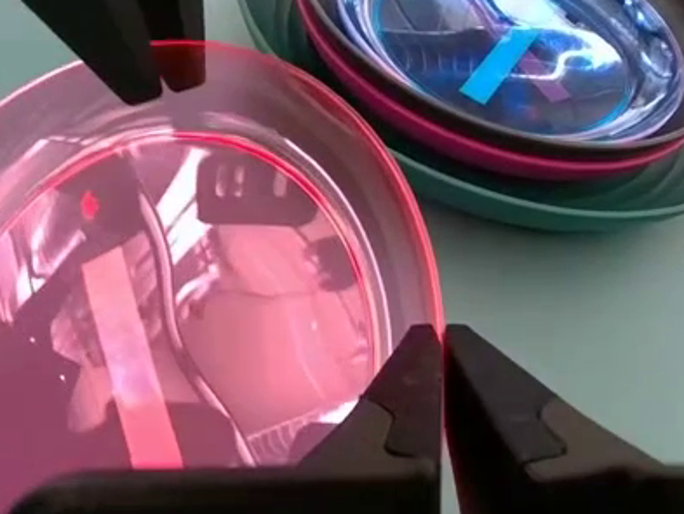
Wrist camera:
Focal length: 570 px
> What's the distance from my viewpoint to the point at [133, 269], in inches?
5.9 in.
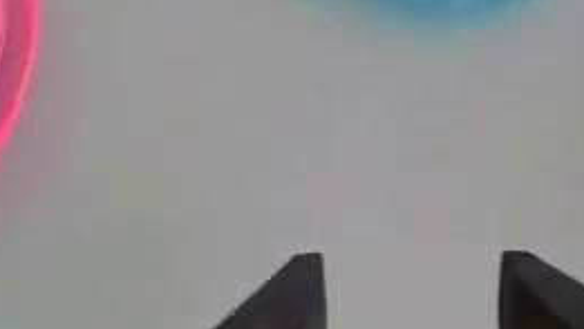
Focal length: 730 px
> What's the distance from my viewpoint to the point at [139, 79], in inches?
10.8 in.
